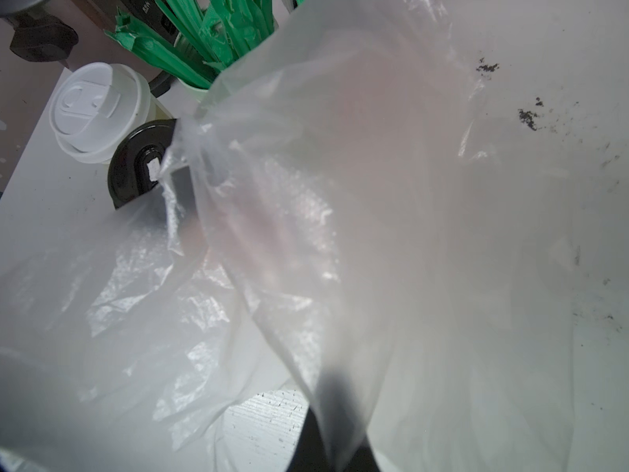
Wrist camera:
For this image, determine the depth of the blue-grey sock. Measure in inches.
no blue-grey sock visible
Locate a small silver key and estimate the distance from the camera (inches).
not in this picture
Estimate how far from the lens the spot at (541, 431) is. Measure in inches.
9.7
